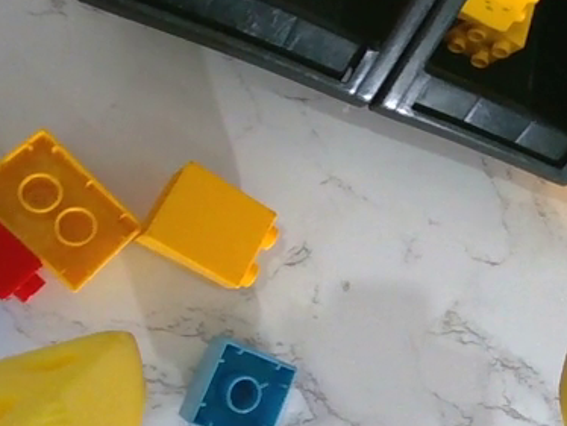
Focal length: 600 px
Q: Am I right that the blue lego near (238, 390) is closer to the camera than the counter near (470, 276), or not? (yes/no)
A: yes
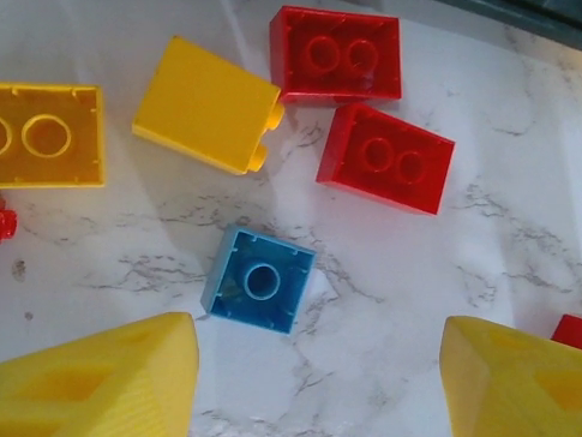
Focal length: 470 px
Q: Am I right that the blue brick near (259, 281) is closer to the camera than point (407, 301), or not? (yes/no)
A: yes
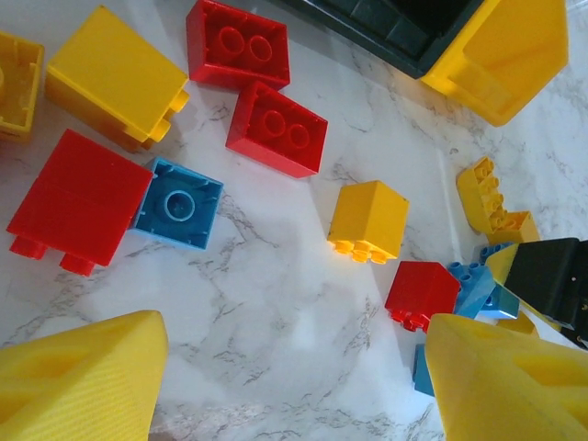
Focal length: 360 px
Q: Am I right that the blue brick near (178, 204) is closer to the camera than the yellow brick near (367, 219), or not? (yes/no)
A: yes
